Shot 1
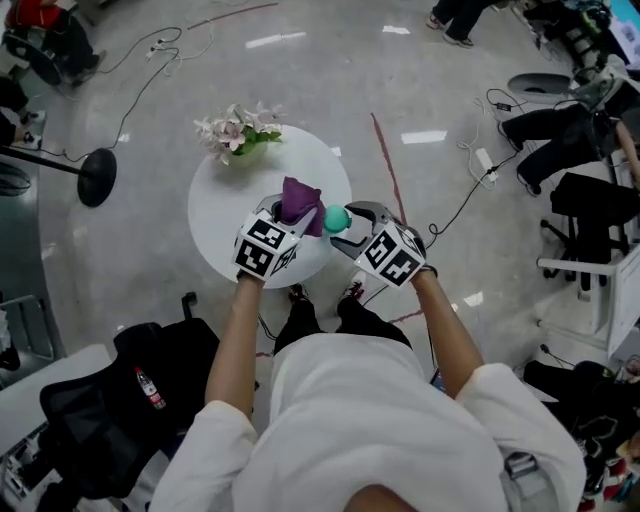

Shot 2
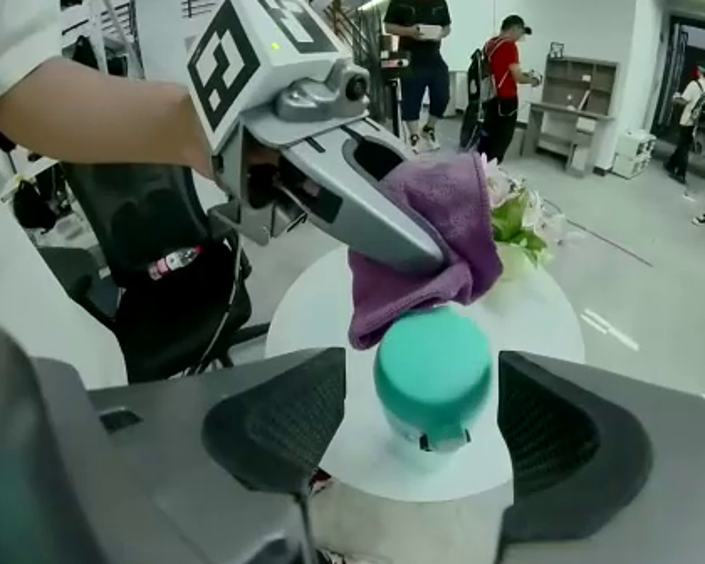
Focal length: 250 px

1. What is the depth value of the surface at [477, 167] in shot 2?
12.6 cm
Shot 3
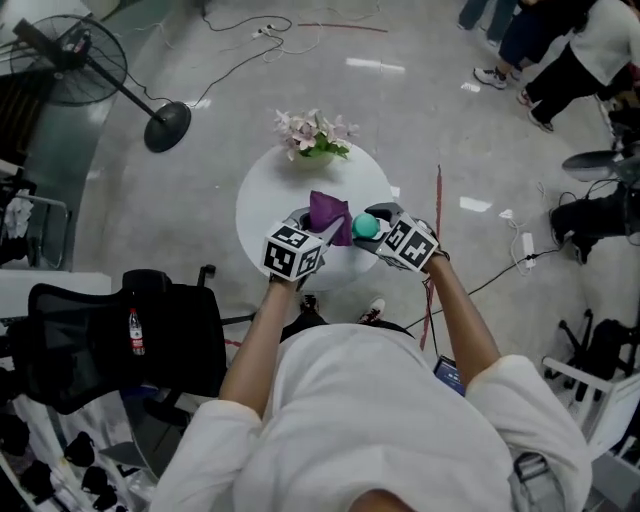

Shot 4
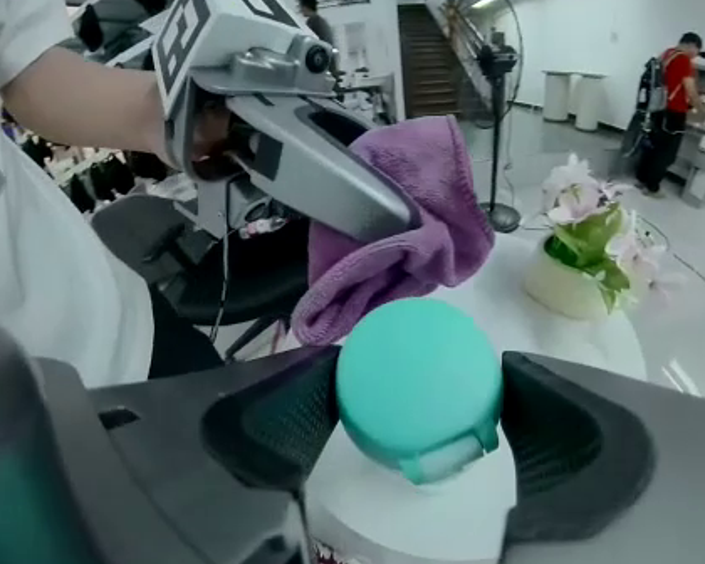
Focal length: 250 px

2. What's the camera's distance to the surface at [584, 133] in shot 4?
198.6 cm
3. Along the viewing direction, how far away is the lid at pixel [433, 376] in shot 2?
10.4 cm
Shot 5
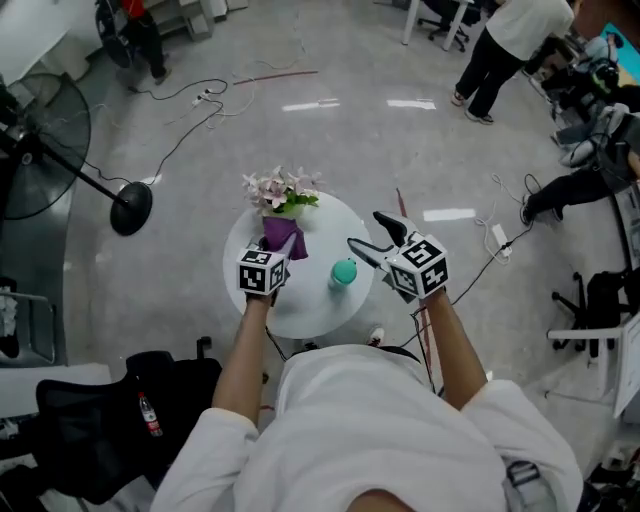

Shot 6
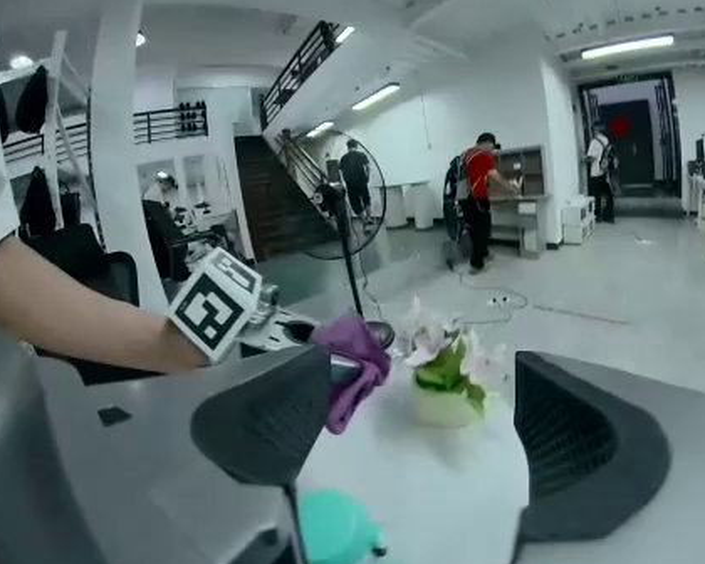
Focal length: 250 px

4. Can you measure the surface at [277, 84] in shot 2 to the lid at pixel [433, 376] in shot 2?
15.2 cm
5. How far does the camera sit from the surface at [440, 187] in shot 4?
10.1 cm
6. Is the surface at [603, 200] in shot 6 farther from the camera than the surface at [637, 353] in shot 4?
yes
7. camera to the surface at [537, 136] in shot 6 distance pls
203.7 cm
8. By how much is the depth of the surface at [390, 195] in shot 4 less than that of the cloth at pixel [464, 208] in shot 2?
2.5 cm
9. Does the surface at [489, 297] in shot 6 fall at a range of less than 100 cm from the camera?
no
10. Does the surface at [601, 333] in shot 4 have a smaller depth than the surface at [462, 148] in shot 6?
yes
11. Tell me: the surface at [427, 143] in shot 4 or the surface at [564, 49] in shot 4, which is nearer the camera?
the surface at [427, 143] in shot 4
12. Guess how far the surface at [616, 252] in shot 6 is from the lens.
183.4 cm
